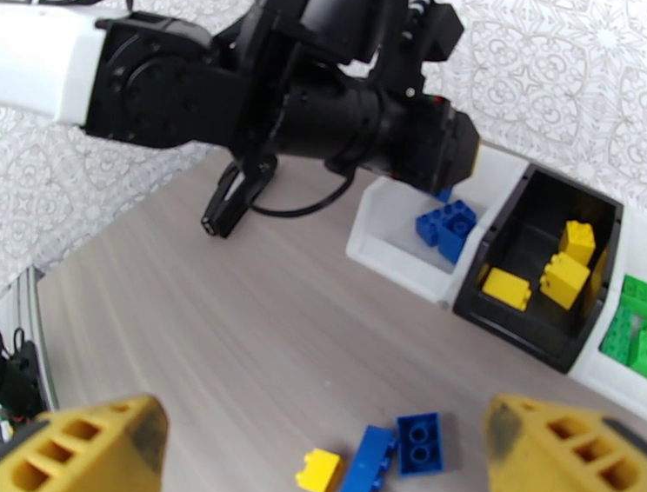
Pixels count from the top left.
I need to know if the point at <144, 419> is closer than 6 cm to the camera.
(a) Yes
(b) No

b

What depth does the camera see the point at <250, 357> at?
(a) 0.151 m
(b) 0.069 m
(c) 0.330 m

c

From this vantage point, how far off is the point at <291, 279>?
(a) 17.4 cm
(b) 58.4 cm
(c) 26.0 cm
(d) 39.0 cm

d

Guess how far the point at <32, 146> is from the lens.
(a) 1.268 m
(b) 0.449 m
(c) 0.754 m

b

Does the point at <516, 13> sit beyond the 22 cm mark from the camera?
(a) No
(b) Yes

b

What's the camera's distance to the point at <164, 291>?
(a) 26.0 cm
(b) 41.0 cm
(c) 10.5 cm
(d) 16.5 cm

b

